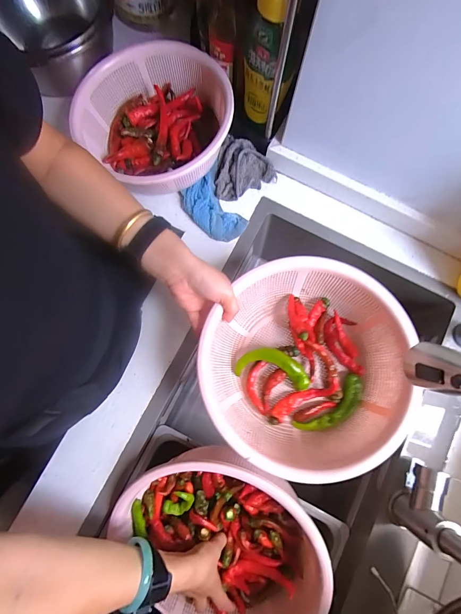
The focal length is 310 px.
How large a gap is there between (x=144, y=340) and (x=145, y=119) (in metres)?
0.39

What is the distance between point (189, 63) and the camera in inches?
19.43

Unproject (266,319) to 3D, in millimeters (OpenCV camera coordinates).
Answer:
(58, 20, 505)

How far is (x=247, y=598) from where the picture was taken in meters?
0.49

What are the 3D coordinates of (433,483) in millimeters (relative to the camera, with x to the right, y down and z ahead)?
(273, 239, 419)

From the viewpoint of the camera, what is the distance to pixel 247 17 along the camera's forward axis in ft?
1.54

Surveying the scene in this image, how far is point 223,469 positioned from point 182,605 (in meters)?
0.30

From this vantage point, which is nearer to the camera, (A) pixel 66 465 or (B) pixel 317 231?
(A) pixel 66 465

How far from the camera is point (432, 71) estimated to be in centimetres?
36.3

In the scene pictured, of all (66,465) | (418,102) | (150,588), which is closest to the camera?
(150,588)

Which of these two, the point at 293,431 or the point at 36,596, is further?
the point at 293,431

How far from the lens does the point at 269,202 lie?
1.813ft

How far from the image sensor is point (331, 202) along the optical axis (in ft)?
1.84

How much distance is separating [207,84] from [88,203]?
0.30m

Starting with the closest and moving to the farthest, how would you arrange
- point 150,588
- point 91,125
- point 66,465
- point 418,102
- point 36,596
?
point 36,596, point 150,588, point 418,102, point 66,465, point 91,125

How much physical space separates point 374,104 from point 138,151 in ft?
1.21

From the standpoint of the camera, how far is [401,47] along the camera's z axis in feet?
1.12

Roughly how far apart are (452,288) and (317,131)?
13.79 inches

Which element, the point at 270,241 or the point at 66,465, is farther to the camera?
the point at 270,241

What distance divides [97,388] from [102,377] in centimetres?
1.7

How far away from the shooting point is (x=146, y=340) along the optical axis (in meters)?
0.50

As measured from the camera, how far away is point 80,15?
0.57 meters

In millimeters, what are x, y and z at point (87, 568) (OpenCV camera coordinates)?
(-146, 269, 319)
